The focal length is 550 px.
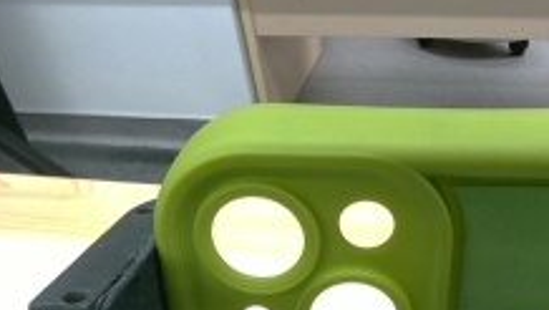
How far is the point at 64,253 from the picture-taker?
0.41 metres

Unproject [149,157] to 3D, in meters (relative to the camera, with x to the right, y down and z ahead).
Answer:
(-0.349, 0.010, 1.651)

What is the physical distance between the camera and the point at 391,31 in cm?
135.4

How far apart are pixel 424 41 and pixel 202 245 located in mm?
2067

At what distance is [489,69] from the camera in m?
1.80

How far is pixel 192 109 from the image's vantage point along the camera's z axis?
1665 mm

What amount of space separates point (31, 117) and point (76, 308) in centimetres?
199.3

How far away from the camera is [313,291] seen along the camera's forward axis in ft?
0.25

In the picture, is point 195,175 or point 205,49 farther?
point 205,49

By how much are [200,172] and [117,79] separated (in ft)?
5.49

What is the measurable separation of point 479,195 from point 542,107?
1.71m

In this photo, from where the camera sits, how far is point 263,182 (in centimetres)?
7.4

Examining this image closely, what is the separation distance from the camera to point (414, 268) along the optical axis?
7.4cm

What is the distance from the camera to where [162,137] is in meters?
1.72

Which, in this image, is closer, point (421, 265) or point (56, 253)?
point (421, 265)

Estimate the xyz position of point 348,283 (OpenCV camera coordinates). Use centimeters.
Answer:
(1.1, 1.8, 7.6)

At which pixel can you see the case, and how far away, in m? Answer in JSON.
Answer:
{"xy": [434, 265], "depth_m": 0.072}

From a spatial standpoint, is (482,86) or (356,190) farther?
(482,86)
